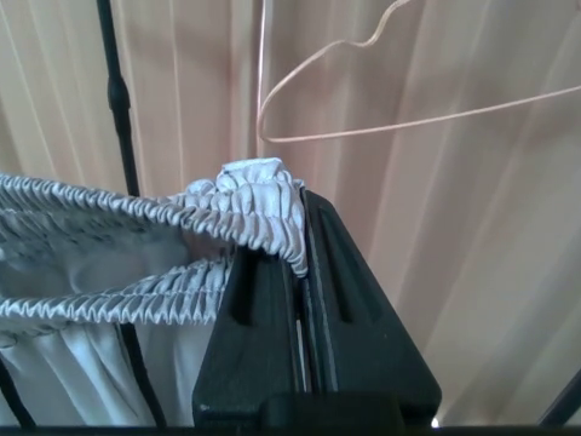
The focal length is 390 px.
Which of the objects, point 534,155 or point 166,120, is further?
point 166,120

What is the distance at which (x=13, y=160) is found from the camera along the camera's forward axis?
1.241 meters

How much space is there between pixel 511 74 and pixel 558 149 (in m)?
0.141

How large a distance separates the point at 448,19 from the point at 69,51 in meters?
0.834

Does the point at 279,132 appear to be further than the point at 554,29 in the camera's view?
Yes

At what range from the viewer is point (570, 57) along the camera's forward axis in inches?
21.98

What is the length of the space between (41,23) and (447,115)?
94.1cm

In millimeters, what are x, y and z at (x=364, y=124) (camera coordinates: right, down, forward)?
(137, -173, 726)

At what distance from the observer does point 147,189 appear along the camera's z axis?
3.424 ft

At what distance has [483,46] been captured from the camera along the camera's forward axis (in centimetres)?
59.3

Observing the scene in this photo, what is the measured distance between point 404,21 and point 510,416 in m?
0.916

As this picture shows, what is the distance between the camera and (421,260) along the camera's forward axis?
831mm

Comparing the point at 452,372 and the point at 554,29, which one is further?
the point at 452,372

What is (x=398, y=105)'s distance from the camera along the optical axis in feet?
2.244

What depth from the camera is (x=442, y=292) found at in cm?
84.7

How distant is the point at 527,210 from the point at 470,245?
117 millimetres

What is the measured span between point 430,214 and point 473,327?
29.3 cm

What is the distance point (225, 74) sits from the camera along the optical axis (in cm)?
77.9

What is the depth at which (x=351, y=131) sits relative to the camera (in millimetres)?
730

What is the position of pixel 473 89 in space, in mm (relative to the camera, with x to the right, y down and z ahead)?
(288, -203, 628)

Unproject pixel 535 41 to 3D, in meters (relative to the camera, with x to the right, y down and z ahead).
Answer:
(0.344, -0.248, 0.564)
